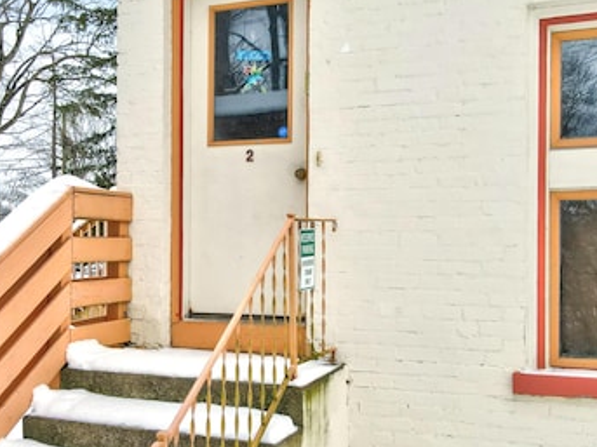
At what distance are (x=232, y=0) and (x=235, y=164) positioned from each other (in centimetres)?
108

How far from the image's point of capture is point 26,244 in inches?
154

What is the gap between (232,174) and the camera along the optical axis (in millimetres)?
4876

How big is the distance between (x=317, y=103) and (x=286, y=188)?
594 mm

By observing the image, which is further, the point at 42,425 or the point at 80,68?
the point at 80,68

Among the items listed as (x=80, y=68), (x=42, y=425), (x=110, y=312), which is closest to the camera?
(x=42, y=425)

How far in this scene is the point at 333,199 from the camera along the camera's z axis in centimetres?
443

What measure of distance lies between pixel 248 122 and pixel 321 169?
2.36ft

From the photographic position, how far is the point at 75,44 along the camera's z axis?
19.9 metres

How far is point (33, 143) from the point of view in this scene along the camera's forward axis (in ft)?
68.0

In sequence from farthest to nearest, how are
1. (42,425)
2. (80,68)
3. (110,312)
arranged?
(80,68) → (110,312) → (42,425)

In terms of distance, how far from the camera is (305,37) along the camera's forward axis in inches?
187

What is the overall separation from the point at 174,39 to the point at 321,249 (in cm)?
175

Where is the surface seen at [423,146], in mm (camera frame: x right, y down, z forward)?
(692, -425, 4248)

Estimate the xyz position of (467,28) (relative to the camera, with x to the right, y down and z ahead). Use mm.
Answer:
(915, -1061, 4182)

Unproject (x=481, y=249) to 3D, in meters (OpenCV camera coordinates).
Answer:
(0.98, 0.14, 4.12)

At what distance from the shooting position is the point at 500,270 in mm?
4086

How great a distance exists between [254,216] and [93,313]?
123 centimetres

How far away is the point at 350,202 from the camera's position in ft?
14.4

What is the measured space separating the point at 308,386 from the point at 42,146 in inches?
731

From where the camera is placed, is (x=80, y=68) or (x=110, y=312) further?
(x=80, y=68)

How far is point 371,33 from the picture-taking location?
14.3ft
